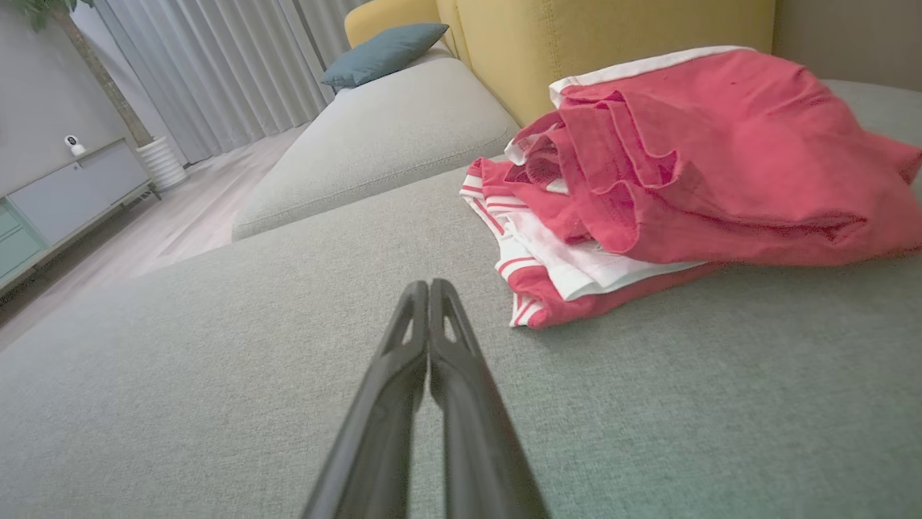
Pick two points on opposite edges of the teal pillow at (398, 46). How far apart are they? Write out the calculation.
True size: about 60.1 cm
Edges: (325, 83), (444, 24)
Size in pixels = sqrt((444 - 325)^2 + (83 - 24)^2) = 133 px
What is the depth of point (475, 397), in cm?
6.9
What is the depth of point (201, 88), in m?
3.64
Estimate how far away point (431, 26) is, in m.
1.68
